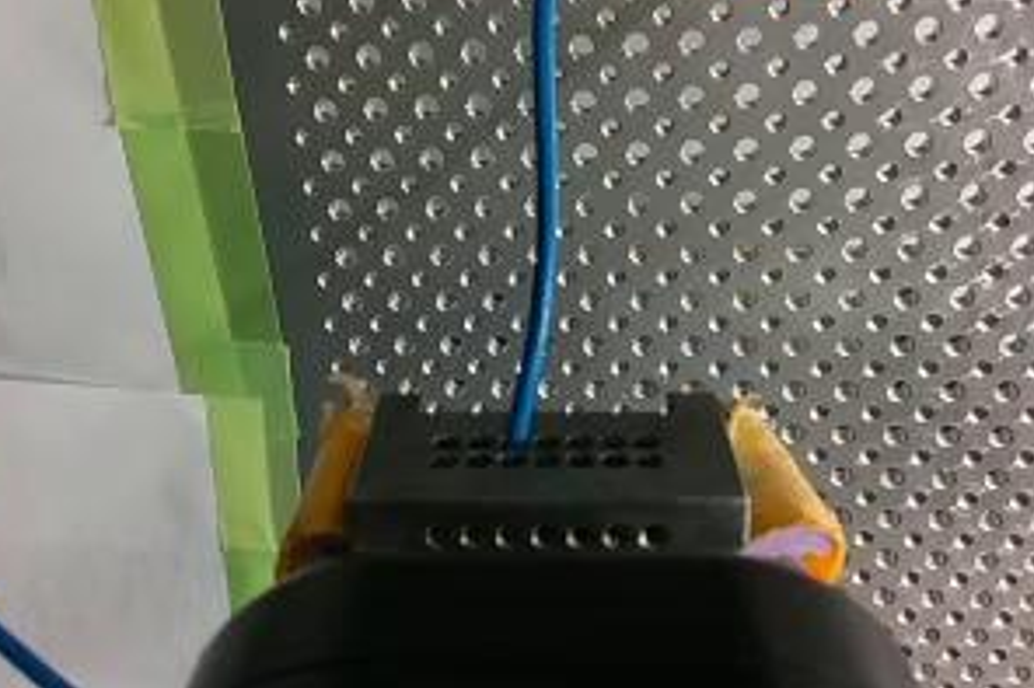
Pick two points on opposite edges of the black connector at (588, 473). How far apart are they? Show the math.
Real size ≈ 4.3 cm
Edge pixels: (358, 473), (738, 473)
Size in pixels = 738 - 358 = 380 px
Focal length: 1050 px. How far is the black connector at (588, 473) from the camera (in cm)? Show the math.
Depth = focal length * real size / size in pixels = 1050 * 4.3 / 380 = 11.9 cm
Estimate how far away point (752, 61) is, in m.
0.377
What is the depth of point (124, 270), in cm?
44.5
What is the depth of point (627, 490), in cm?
11.5
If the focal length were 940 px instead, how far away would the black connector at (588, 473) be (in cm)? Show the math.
Depth = focal length * real size / size in pixels = 940 * 4.3 / 380 = 10.6 cm
